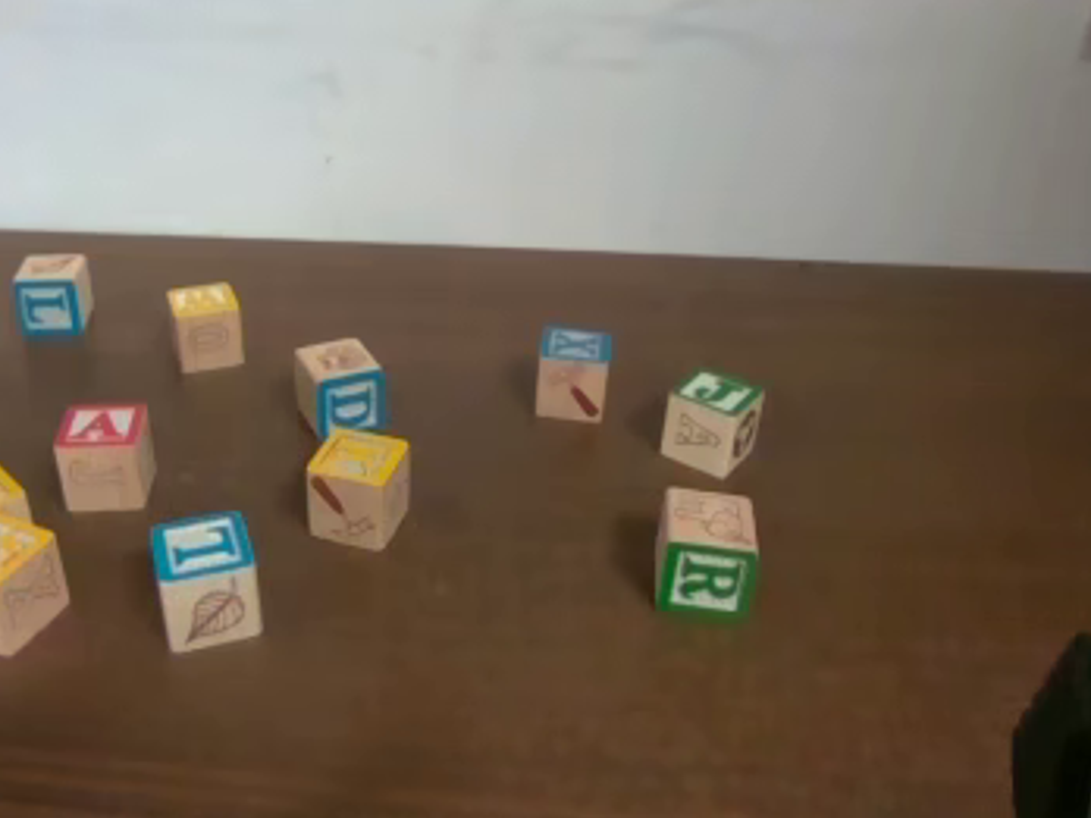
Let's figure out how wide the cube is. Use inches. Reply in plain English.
The cube is roughly 1.4 in across.
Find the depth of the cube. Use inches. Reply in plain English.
The photo places the cube at a depth of 15.1 in.
